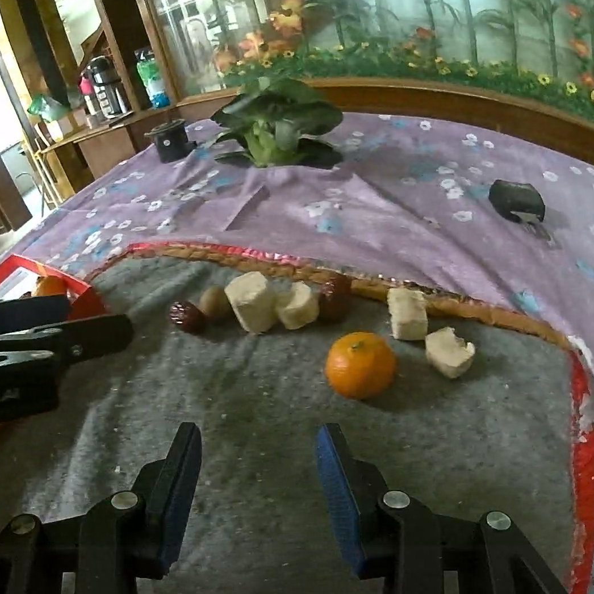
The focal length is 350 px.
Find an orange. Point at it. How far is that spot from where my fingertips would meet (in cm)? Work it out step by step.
Where the fingertips would meet: pixel (256, 442), depth: about 12.9 cm
Orange: pixel (359, 371), depth: about 15.3 cm
Ahead = object depth - fingertip depth = 15.3 - 12.9 = 2.4 cm
Right of the fingertips: about 4.6 cm
Down from the fingertips: about -2.5 cm
Total distance = sqrt(ahead^2 + right^2 + down^2) = sqrt(2.4^2 + 4.6^2 + (-2.5)^2) = 5.8 cm
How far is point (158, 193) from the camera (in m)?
0.419
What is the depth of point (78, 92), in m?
1.466
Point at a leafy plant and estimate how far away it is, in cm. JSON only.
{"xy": [277, 117], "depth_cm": 32.5}
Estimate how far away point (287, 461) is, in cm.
15.6
